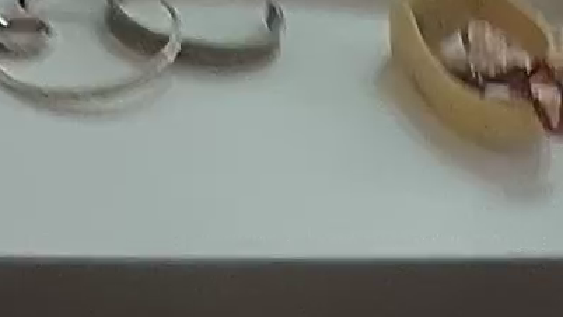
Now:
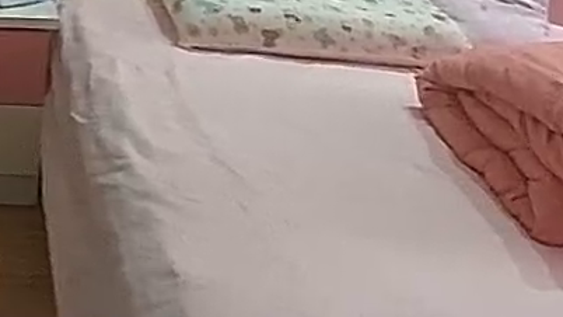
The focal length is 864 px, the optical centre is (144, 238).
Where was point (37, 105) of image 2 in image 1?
out of view
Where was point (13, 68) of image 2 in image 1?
out of view
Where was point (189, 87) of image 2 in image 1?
out of view
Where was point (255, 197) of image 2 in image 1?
out of view
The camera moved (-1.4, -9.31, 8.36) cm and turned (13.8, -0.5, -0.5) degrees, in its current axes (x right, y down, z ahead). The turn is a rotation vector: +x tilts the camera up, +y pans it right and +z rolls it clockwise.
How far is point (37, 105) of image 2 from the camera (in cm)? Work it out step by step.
In image 1: out of view, so can't triangulate
Estimated depth ≈ 186.1 cm
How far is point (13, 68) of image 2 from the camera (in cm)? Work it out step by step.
In image 1: out of view, so can't triangulate
Estimated depth ≈ 181.2 cm
